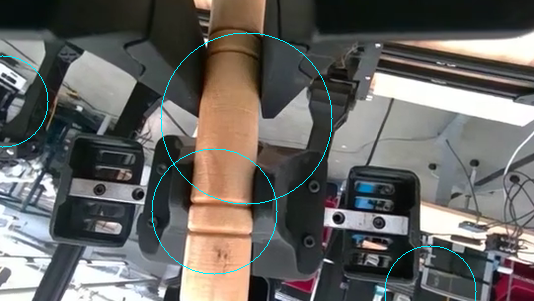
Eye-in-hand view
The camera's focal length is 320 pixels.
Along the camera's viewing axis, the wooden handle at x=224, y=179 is eight centimetres out.
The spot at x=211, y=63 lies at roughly nine centimetres from the camera.
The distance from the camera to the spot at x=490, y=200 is three hundred four centimetres.
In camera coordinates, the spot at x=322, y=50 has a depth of six centimetres.
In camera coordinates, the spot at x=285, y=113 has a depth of three hundred thirteen centimetres.
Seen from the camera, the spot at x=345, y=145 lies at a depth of three hundred forty-one centimetres.
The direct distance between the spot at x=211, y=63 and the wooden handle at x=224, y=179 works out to three centimetres.
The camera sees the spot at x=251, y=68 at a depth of nine centimetres.
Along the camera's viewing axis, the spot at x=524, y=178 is two hundred seventy-one centimetres out.
